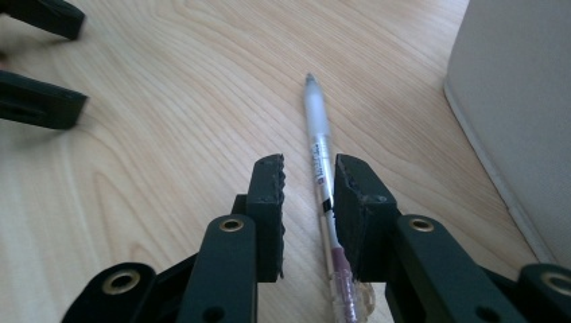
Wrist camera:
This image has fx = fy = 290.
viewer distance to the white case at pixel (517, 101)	0.119 m
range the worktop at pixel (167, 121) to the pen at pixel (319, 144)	0.090 m
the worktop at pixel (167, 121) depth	0.171 m
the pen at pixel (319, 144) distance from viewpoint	0.149 m
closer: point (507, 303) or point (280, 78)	point (507, 303)
